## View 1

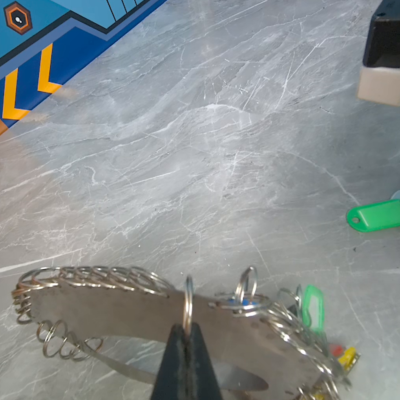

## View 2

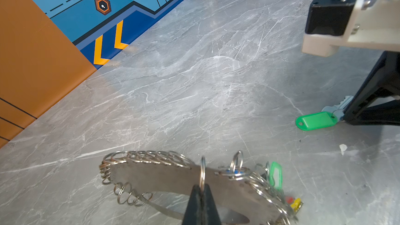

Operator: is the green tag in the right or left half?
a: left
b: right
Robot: b: right
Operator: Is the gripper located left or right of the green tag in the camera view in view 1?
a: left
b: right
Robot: a: left
